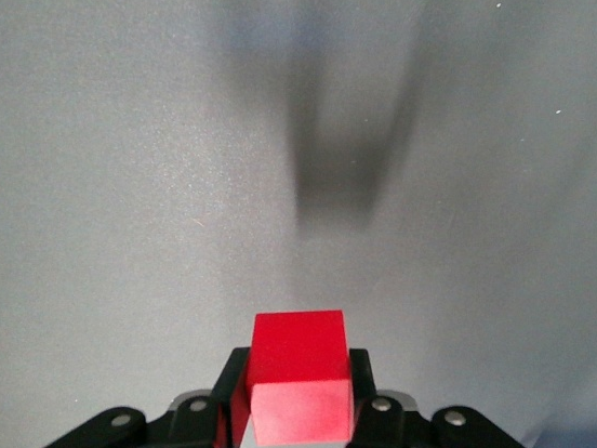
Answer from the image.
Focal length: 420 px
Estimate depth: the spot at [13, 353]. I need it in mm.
~254mm
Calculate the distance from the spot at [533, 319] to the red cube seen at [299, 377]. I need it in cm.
~19.9cm
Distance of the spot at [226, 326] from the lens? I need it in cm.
~25.1cm
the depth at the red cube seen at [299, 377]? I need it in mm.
~137mm
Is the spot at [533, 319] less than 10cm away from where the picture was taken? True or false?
False
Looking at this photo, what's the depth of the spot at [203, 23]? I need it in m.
~0.163m
